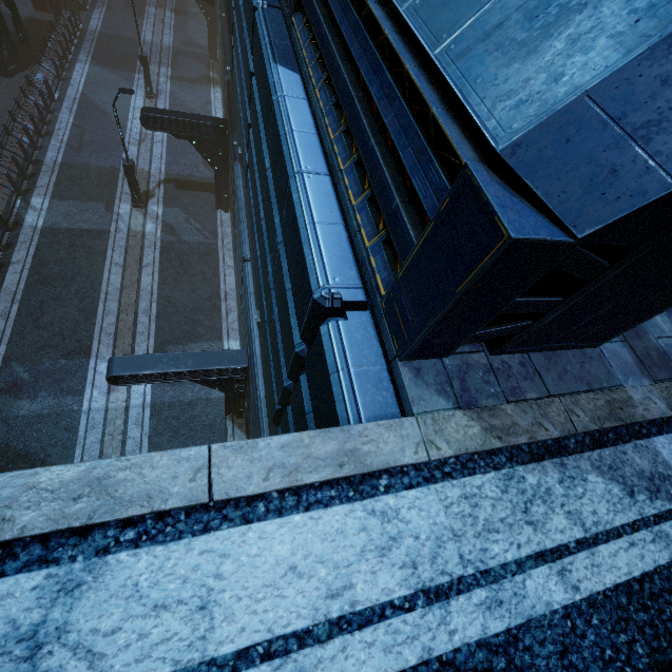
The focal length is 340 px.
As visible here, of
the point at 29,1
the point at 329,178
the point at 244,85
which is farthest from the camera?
the point at 29,1

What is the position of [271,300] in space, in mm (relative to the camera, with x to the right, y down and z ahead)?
(-966, -541, 5064)

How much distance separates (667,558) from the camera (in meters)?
2.15

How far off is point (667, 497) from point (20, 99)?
28846 millimetres

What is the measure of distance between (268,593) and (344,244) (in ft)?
8.46

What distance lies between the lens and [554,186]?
1.52m

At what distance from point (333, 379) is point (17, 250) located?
19.3 m

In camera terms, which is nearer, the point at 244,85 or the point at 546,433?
the point at 546,433

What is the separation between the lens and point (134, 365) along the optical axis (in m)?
8.89

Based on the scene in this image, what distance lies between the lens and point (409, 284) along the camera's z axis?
220 cm

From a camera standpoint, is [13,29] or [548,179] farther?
[13,29]

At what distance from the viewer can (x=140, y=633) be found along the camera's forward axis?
1.37 meters

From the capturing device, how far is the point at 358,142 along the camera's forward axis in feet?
9.52

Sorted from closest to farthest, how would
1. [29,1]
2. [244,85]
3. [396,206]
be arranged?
[396,206] → [244,85] → [29,1]

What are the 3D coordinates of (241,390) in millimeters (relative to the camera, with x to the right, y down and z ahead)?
(-3127, 1800, 11116)

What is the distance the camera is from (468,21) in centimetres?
192

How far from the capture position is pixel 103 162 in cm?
1888

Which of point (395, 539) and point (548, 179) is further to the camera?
point (395, 539)

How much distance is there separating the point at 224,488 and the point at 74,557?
64cm

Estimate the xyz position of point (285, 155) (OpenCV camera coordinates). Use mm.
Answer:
(-554, -1977, 3690)

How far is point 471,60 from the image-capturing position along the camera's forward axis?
1832mm

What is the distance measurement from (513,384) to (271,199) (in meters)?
3.82

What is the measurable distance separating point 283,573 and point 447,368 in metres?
1.63
